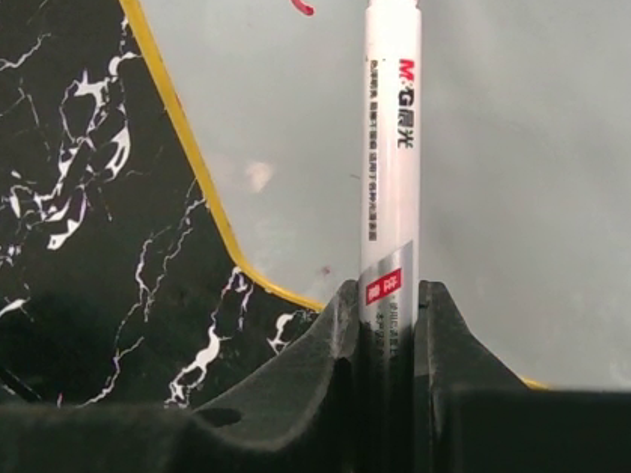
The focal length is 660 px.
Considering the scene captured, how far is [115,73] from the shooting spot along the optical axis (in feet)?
1.196

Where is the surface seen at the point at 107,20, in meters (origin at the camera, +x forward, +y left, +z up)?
(0.367, 0.108, 0.115)

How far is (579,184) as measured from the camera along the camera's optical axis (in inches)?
6.25

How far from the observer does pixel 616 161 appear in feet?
0.484

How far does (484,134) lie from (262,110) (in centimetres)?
7.1

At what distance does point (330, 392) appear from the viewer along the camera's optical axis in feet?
0.273

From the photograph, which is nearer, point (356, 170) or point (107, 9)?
point (356, 170)

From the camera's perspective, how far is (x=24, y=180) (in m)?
0.385

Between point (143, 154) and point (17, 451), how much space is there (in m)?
0.335

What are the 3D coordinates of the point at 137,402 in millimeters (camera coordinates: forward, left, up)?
(360, 89, -86)

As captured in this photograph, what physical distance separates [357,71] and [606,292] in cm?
10.2

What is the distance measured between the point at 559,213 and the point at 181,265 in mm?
225

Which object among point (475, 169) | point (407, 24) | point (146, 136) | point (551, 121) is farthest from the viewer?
point (146, 136)

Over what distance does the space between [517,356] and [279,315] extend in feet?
0.419

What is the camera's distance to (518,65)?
137 mm

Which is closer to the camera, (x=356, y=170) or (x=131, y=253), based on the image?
(x=356, y=170)

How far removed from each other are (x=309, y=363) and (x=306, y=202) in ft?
0.458

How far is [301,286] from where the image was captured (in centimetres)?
29.1

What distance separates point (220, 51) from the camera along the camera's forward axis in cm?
18.7

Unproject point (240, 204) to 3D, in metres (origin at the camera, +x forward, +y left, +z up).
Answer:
(0.254, 0.027, 0.012)

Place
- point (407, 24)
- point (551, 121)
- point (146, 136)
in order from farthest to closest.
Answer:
point (146, 136) > point (551, 121) > point (407, 24)

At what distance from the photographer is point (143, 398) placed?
1.177 ft

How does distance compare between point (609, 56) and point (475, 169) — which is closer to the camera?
point (609, 56)
